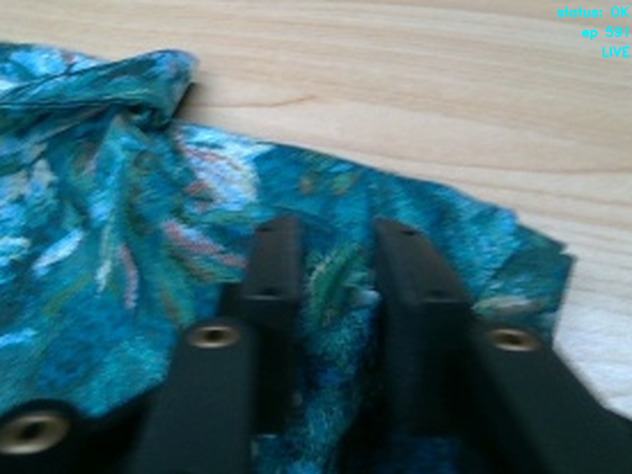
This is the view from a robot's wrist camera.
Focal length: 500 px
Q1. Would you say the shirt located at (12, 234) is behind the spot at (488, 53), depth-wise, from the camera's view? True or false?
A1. false

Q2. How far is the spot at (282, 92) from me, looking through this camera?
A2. ~7.0 inches

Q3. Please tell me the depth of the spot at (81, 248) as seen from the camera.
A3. ~4.8 inches

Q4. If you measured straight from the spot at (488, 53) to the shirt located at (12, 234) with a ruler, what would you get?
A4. ~6.4 inches

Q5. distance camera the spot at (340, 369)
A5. ~3.4 inches

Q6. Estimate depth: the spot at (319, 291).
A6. ~3.8 inches

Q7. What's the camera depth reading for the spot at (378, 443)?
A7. ~3.3 inches

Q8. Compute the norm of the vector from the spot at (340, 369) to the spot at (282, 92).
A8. ~4.7 inches

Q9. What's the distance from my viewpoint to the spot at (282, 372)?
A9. ~3.0 inches

